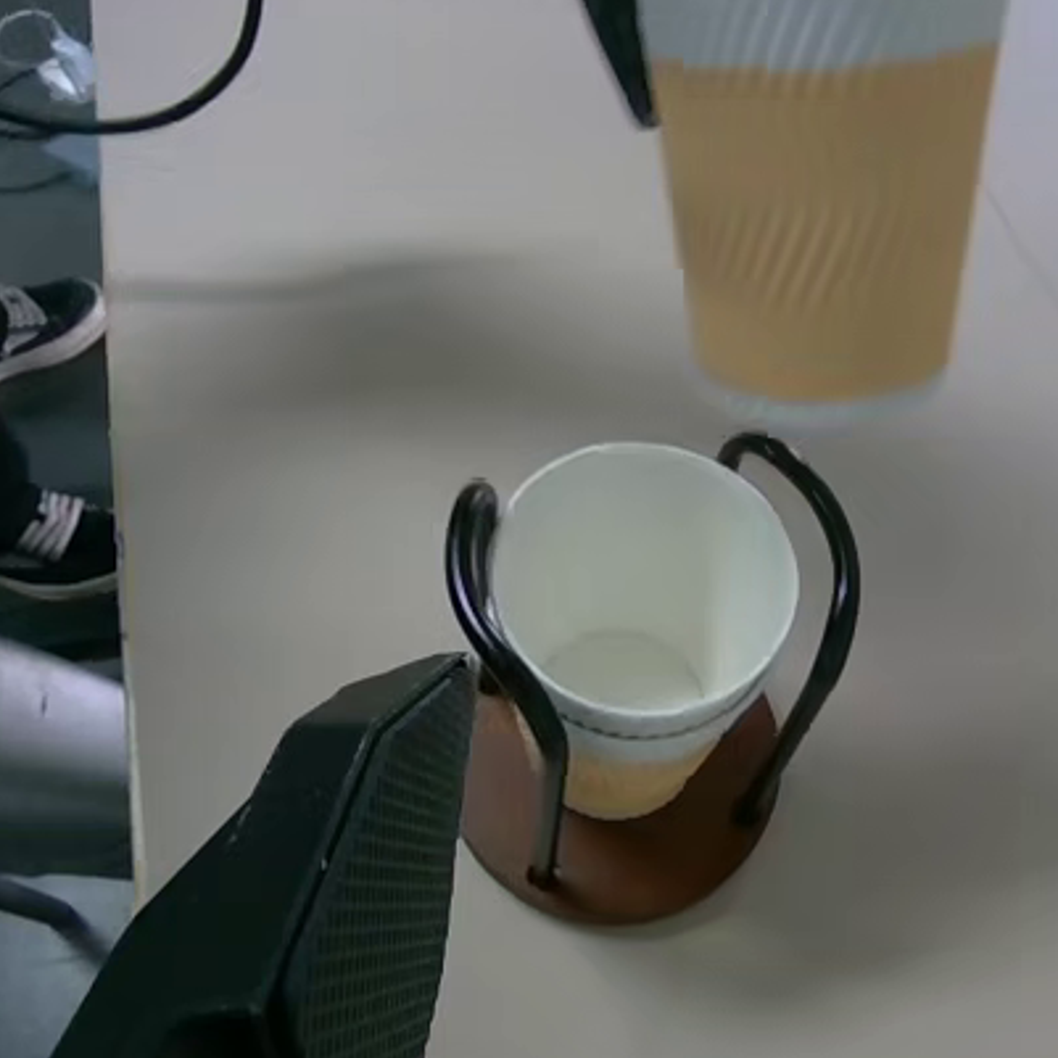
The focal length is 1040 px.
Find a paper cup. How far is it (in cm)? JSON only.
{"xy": [821, 64], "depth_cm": 16.8}
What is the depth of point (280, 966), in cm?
6.0
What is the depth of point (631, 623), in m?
0.33
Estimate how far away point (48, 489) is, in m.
1.20
